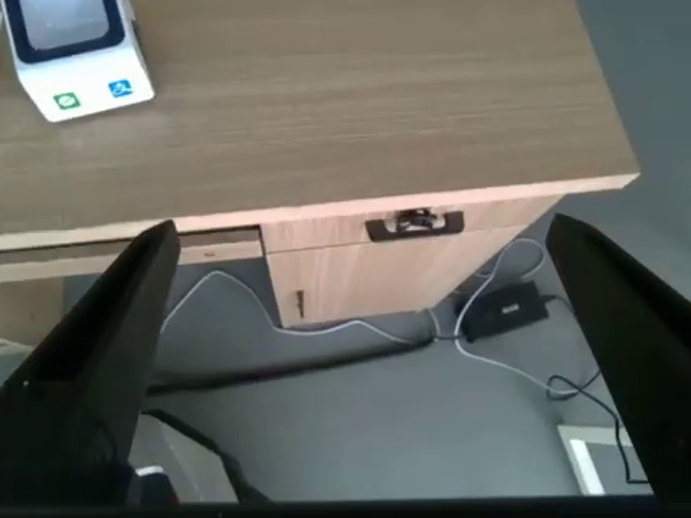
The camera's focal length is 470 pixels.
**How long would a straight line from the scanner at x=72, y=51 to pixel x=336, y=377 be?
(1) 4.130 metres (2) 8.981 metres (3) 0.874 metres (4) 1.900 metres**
3

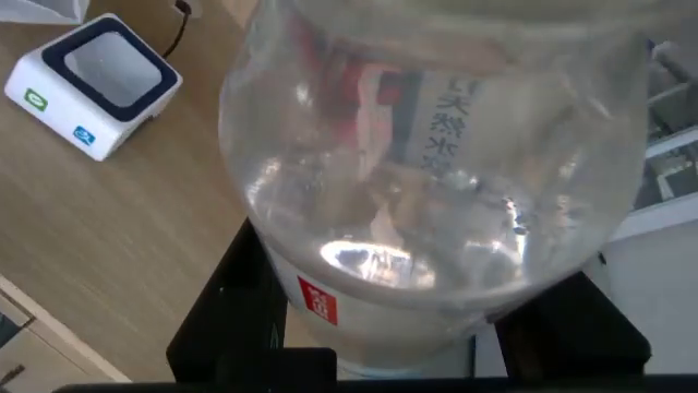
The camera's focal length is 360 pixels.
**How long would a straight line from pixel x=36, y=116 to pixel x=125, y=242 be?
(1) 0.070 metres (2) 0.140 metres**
2

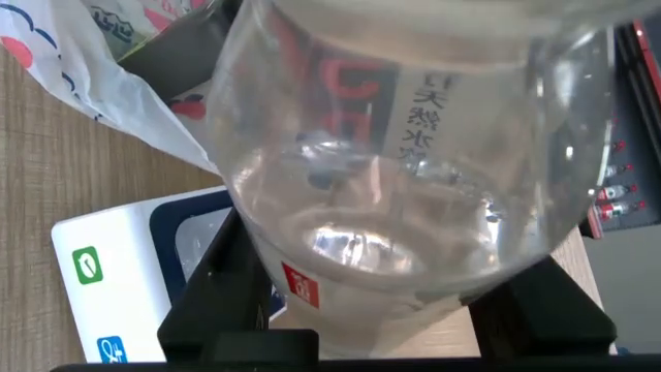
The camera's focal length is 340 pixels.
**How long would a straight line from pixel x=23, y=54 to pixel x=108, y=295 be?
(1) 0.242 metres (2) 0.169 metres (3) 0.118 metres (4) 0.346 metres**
3

